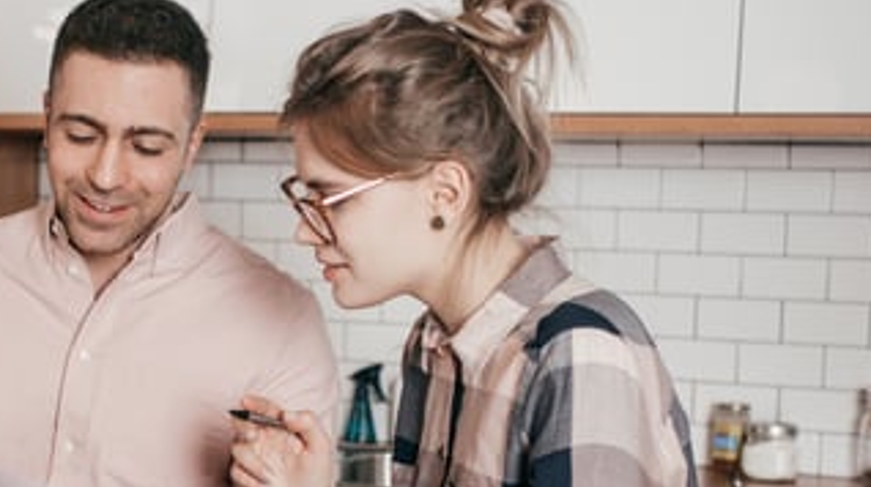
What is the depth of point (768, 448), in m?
3.467
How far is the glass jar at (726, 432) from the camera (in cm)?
358.0
